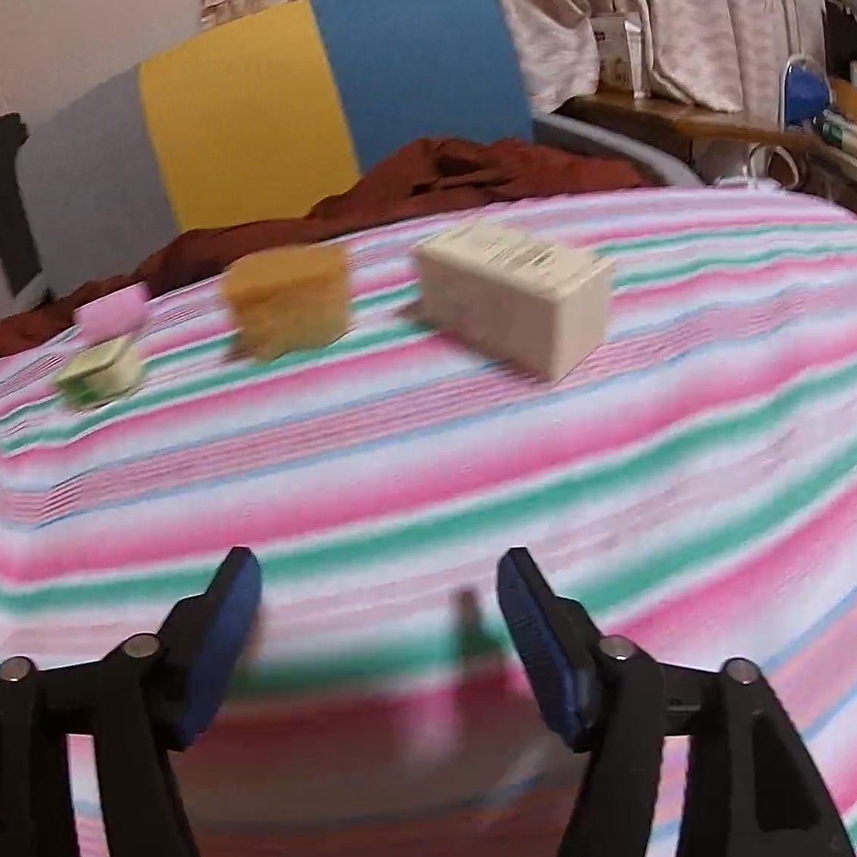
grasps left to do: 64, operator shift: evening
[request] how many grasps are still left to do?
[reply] there are 64 grasps left to do.
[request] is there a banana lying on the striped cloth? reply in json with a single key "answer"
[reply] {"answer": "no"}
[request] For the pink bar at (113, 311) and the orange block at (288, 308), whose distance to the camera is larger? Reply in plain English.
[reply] The more distant is the pink bar.
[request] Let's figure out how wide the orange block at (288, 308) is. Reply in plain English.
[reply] Around 6.9 cm, I'd say.
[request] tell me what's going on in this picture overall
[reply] a few block-like things, including a cream box and an orange-brown block, sit on a surface covered with a striped cloth. two dark gripper fingers reach in from the bottom. behind the cloth there's a bunched-up reddish-brown fabric, a panel in grey, yellow and blue, and some curtains.
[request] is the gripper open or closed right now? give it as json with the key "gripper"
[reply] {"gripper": "open"}
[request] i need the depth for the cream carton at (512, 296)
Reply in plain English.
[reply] The camera is 20.1 cm from the cream carton at (512, 296).
